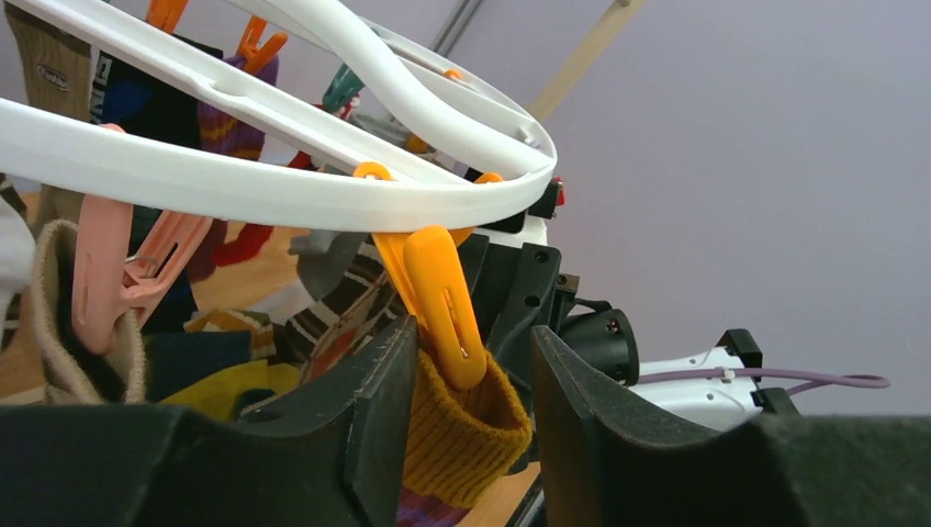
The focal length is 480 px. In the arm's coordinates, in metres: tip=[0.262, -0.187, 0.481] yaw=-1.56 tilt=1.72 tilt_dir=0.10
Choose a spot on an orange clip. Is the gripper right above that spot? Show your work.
Orange clip: at (418, 255)
Spot straight below the gripper: (471, 327)
Error right in the image: about -0.027 m
Error up in the image: about 0.000 m
Image right, in the arm's axes = (cos(yaw), sin(yaw)) = (cos(-1.56), sin(-1.56)) = (0.011, -1.000)
Image up, in the arm's axes = (-sin(yaw), cos(yaw)) = (1.000, 0.011)
Move = error right * image right + error up * image up = -0.027 * (0.011, -1.000) + 0.000 * (1.000, 0.011) = (0.000, 0.027) m
Target = tip + move = (0.262, -0.187) + (0.000, 0.027) = (0.262, -0.160) m
Length of the move = sqrt(0.000^2 + 0.027^2) = 0.027 m
Lined up (within 0.02 m)? 0.027 >= 0.02, so no
